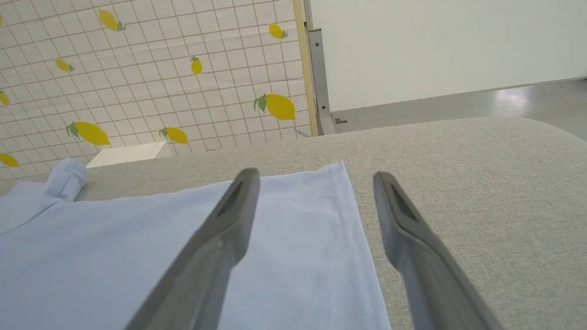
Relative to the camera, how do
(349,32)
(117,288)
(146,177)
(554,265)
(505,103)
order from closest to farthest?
(554,265) → (117,288) → (146,177) → (349,32) → (505,103)

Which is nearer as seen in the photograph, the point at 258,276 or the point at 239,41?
the point at 258,276

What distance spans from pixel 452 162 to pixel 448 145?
3.9cm

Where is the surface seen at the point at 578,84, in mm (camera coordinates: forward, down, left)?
(1094, -321, -1145)

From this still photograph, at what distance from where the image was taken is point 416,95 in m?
1.021

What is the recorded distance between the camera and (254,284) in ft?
0.695

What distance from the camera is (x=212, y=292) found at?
6.9 centimetres

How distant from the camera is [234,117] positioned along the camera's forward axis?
35.26 inches

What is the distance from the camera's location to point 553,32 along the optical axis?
89.4 cm

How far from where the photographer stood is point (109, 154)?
0.933 m

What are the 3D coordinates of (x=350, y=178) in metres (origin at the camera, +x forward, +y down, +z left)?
(0.300, 0.014, -0.058)

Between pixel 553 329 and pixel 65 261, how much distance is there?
1.171 feet

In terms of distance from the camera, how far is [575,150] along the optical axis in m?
0.296

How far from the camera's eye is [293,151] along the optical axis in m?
0.370

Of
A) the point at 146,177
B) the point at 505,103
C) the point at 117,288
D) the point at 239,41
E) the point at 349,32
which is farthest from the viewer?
the point at 505,103

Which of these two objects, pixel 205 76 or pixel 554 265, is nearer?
pixel 554 265

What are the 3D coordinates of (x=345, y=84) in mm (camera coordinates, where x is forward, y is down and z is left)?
(1000, -276, -181)

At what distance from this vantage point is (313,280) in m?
0.208

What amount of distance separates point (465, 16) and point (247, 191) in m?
1.061

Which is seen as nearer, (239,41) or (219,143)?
(239,41)

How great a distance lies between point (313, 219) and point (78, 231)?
229mm

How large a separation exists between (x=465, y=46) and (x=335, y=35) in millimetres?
434

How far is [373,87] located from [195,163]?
2.591ft
